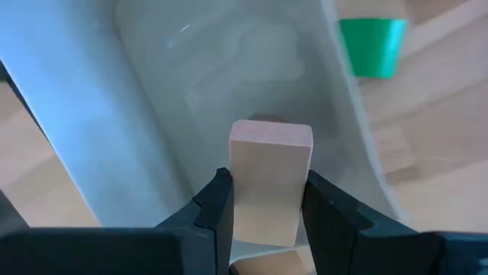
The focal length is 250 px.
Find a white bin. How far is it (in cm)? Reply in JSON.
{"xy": [139, 73], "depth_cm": 18.2}
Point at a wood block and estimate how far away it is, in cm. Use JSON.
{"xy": [270, 145], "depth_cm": 9.0}
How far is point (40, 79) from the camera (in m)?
0.120
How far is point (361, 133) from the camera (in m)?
0.166
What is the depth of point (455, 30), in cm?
14.0
